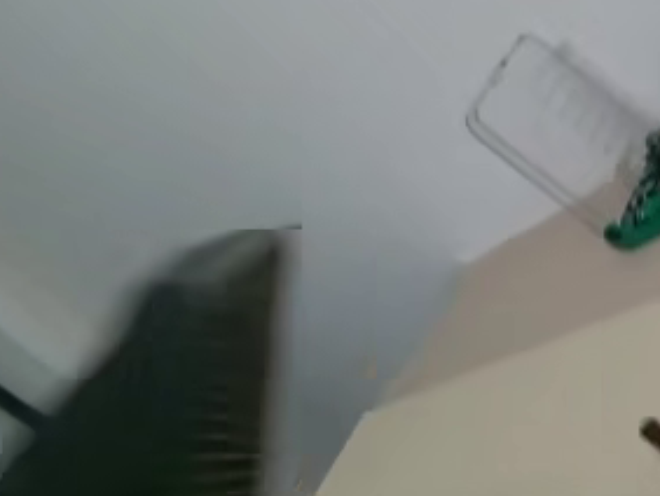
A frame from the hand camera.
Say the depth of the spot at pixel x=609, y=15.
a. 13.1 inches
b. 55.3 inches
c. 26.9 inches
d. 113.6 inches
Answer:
c
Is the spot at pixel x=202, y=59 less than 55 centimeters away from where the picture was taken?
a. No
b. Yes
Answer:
a
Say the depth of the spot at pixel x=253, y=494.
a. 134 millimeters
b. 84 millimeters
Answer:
b
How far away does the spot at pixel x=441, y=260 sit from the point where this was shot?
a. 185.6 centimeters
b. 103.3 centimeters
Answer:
b
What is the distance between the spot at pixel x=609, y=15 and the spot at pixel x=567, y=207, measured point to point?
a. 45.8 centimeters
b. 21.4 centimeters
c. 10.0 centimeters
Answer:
b
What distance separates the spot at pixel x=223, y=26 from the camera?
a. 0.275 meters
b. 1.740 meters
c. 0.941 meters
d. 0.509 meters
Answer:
c
